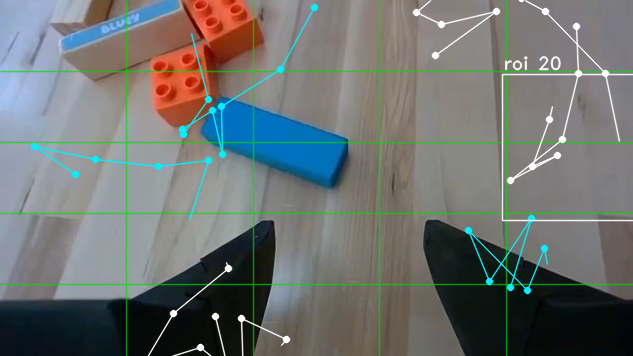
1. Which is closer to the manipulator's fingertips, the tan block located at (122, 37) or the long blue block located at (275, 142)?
The long blue block.
